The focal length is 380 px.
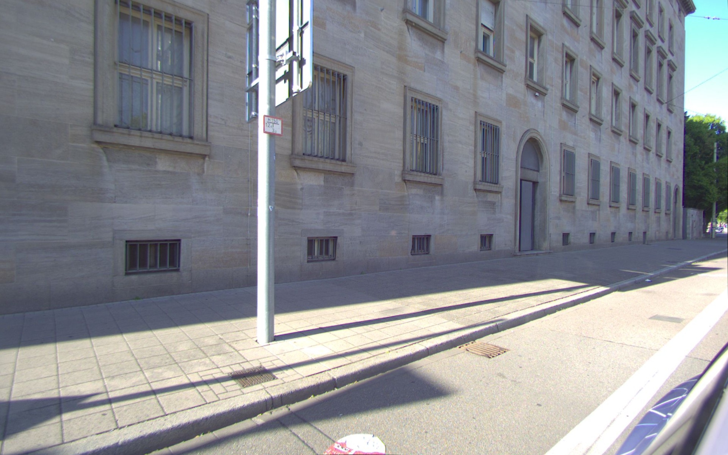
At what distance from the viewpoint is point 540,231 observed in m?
15.7

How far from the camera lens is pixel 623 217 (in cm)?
2199

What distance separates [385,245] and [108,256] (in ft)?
19.3

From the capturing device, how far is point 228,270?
272 inches

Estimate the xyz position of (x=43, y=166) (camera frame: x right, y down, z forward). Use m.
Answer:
(-4.39, -0.76, 5.22)

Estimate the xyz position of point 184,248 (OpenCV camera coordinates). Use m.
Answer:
(-2.99, 0.42, 6.44)

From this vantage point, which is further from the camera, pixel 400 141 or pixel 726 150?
pixel 726 150

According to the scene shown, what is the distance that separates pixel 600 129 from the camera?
19.2 meters

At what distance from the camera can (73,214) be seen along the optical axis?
17.9ft

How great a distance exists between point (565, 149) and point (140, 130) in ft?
54.1

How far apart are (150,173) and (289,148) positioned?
265 centimetres

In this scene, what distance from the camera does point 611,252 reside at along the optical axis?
54.1 ft

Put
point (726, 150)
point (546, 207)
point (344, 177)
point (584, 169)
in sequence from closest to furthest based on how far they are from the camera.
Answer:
point (344, 177) < point (546, 207) < point (584, 169) < point (726, 150)

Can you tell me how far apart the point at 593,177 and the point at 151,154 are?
2000 cm

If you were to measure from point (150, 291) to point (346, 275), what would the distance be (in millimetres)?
3988

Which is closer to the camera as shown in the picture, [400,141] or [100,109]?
[100,109]

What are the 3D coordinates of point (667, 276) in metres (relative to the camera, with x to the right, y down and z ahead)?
(9.00, 1.50, 10.99)

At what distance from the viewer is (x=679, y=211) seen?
31.2 metres

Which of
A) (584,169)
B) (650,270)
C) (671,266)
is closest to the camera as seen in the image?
(650,270)

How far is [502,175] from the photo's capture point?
13107 mm

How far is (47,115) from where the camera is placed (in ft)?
17.2

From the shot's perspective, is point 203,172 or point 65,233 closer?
point 65,233

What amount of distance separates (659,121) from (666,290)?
24892 mm
